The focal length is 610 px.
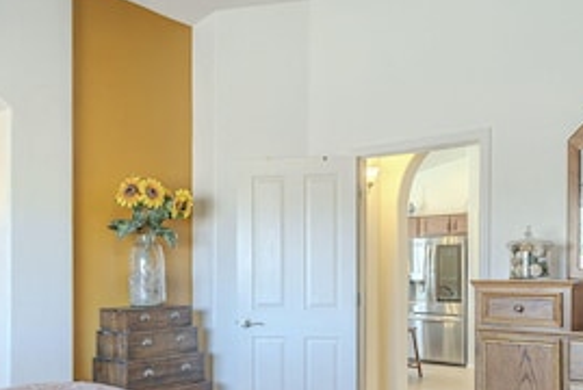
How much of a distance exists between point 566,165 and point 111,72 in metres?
2.84

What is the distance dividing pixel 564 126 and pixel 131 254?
2.69 metres

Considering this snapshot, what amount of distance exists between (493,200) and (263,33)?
205 centimetres

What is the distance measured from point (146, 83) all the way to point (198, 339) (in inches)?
73.0

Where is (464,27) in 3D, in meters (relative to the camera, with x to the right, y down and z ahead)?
(1.00, -0.97, 3.93)

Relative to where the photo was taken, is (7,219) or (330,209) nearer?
(7,219)

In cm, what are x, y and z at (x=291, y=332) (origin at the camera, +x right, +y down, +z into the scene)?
(-1, 97, 420)

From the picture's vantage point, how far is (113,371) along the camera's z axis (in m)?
3.61

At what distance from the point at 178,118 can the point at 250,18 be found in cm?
88

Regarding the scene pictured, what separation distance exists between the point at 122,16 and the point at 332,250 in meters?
2.15

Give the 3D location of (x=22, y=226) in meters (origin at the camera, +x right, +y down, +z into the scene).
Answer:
(-1.55, 0.19, 3.40)

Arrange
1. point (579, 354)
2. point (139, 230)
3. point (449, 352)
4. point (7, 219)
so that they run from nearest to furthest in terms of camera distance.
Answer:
point (579, 354) < point (7, 219) < point (139, 230) < point (449, 352)

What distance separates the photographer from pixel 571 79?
11.6 feet

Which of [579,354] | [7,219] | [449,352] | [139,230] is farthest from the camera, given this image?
[449,352]

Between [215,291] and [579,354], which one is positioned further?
[215,291]

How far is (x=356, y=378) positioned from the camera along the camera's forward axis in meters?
4.08

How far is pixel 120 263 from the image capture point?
4.06m

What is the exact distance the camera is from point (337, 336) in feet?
13.6

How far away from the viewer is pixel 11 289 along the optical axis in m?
3.32

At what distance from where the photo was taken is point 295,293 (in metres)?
4.23

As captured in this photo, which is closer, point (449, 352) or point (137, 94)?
point (137, 94)

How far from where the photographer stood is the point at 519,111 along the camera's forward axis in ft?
12.0

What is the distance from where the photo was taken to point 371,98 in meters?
4.26
